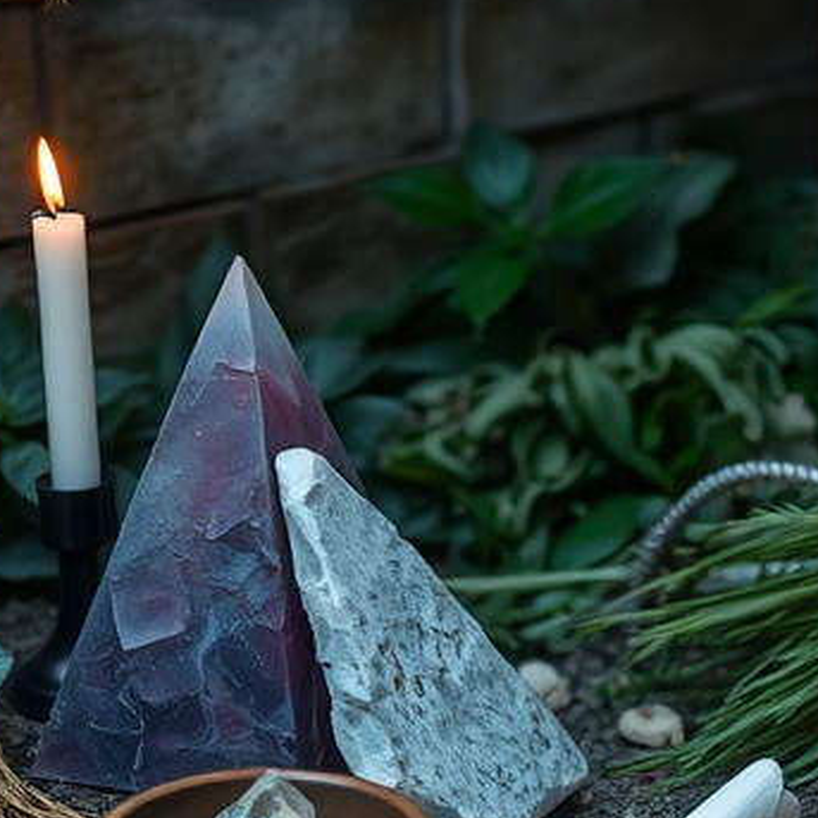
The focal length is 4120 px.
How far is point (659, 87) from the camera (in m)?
2.341
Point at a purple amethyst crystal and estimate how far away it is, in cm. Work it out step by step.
Location: (206, 583)
Endpoints: (163, 783), (261, 289)
Span in the image = √((261 - 163)² + (783 - 289)²) = 504 px
True span ≈ 21.7 cm
Depth = focal length · true span / span in the image = 4120 · 21.7 / 504 = 177.4 cm
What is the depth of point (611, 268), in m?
2.186
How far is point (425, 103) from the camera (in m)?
2.234
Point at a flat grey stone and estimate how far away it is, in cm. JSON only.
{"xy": [418, 671], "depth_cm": 175.8}
